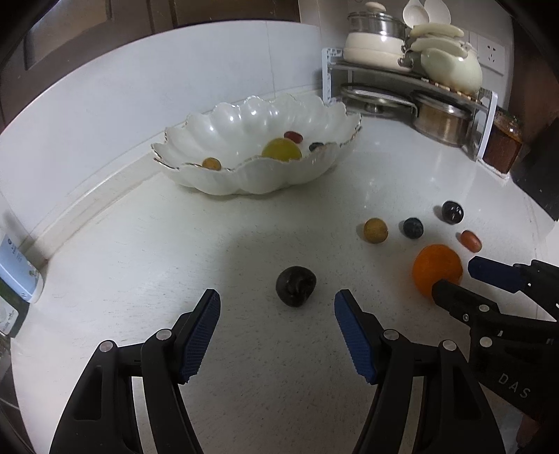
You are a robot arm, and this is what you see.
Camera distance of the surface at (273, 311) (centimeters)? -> approximately 15 cm
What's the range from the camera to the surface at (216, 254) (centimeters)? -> approximately 20 cm
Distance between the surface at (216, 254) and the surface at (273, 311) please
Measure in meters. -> approximately 0.08 m
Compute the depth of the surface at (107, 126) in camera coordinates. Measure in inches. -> approximately 9 in
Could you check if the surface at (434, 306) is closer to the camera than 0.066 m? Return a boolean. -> false
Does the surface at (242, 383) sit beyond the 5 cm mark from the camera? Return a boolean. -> true
